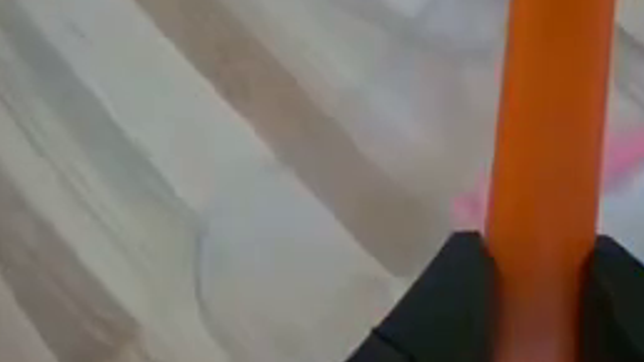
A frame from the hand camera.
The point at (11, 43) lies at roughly 43.1 centimeters from the camera.
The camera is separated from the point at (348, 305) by 32.4 centimeters.
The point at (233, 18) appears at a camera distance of 37.6 centimeters.
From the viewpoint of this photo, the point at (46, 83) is 41.6 centimeters away.
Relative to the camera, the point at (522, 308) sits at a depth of 9.6 centimeters.
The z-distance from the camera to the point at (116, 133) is 39.1 centimeters.
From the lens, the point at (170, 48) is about 38.8 centimeters away.
